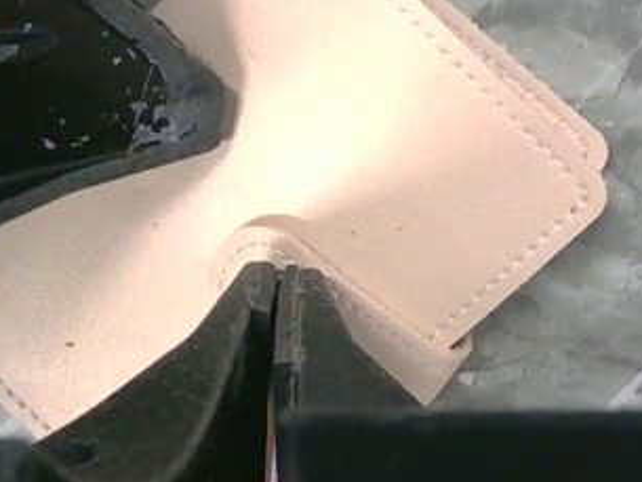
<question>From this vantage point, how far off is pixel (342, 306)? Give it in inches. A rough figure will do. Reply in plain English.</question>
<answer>Depth: 6 inches.</answer>
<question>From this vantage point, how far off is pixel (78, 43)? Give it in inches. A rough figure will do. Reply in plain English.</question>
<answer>Depth: 5 inches.</answer>
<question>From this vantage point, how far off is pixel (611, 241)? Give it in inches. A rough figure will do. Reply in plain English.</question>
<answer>Depth: 6 inches.</answer>
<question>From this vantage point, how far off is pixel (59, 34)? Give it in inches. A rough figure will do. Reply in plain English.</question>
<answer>Depth: 5 inches.</answer>
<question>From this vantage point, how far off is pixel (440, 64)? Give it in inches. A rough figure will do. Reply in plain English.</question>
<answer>Depth: 6 inches.</answer>
